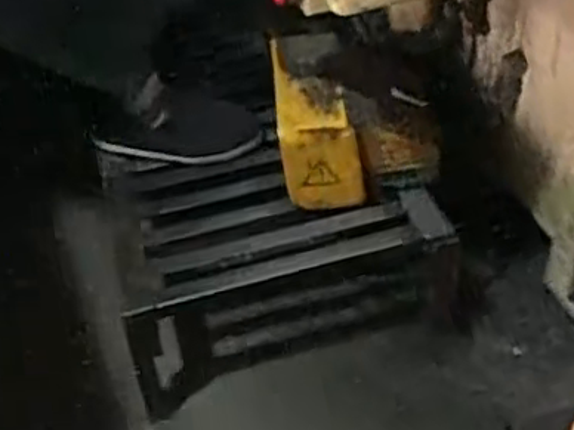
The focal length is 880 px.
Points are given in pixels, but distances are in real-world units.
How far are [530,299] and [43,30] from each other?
0.869 metres

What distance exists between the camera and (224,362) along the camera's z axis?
1392 millimetres

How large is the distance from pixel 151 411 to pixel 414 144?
0.573 m

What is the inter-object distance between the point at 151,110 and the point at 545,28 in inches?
24.05

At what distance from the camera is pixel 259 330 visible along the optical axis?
1.413 meters

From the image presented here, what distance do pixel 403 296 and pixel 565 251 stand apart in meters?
0.268

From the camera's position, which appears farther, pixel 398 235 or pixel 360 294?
pixel 360 294

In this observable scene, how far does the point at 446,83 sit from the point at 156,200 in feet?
1.547

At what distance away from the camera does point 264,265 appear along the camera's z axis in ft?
4.022

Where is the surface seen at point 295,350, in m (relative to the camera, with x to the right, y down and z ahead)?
(0.013, 0.217, 1.417)

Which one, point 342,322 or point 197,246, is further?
point 342,322

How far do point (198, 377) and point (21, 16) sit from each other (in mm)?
605

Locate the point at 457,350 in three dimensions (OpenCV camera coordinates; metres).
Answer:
(0.280, 0.223, 1.462)

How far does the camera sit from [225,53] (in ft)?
4.505

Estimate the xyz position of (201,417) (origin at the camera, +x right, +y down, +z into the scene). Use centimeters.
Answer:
(-13.4, 31.8, 138.8)

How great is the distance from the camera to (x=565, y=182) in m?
1.283

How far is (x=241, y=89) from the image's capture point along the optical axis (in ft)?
4.772

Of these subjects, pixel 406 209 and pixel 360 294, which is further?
pixel 360 294

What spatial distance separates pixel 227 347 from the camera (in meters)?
1.397

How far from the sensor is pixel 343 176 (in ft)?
4.041

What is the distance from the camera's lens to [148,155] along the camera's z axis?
1358mm
